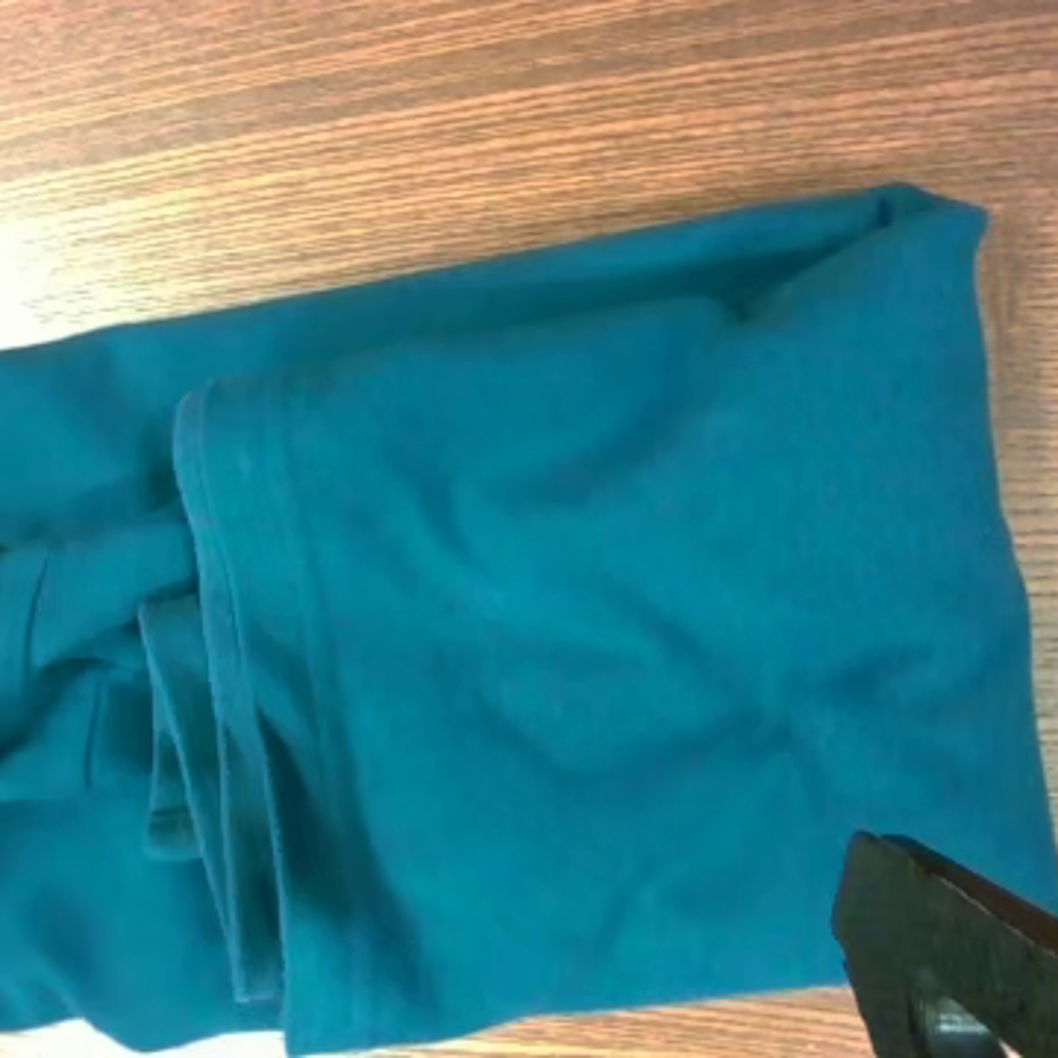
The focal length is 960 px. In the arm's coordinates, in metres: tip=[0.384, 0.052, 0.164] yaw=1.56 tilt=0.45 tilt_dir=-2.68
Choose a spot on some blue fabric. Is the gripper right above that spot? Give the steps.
Blue fabric: pixel (386, 633)
Going straight down, the gripper lands at: (533, 657)
Gap right in the image ≈ -0.035 m
Gap up in the image ≈ 0.006 m
Image right, in the arm's axes = (cos(yaw), sin(yaw)) = (cos(1.56), sin(1.56)) = (0.011, 1.000)
Image up, in the arm's axes = (-sin(yaw), cos(yaw)) = (-1.000, 0.011)
Move = gap right · image right + gap up · image up = -0.035 · (0.011, 1.000) + 0.006 · (-1.000, 0.011) = (-0.006, -0.035) m
Goal = tip + move = (0.384, 0.052) + (-0.006, -0.035) = (0.378, 0.017) m
Length of the move = √((-0.006)² + (-0.035)²) = 0.036 m
Lined up (within 0.02 m)? 0.036 ≥ 0.02, so no
